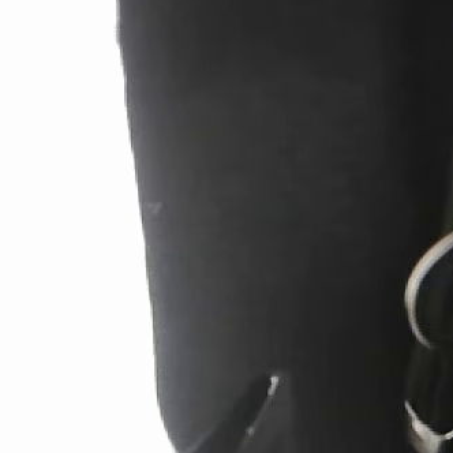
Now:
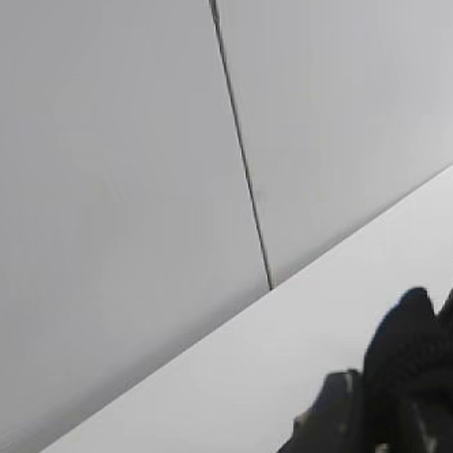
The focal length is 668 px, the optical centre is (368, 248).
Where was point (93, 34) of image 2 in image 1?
out of view
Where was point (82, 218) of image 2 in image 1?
out of view
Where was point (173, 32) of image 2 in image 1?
out of view
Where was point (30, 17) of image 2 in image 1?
out of view
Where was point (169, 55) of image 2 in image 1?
out of view
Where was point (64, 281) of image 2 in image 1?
out of view
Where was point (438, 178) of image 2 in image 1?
out of view
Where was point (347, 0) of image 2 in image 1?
out of view
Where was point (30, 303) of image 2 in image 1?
out of view
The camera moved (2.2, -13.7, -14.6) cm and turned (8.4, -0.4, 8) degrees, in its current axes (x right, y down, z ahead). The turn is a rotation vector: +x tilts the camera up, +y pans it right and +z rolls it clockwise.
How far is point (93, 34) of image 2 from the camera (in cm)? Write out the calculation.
Match in image 1: out of view, so can't triangulate
Depth ≈ 43.5 cm
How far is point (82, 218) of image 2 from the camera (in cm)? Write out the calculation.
Match in image 1: out of view, so can't triangulate
Depth ≈ 46.7 cm
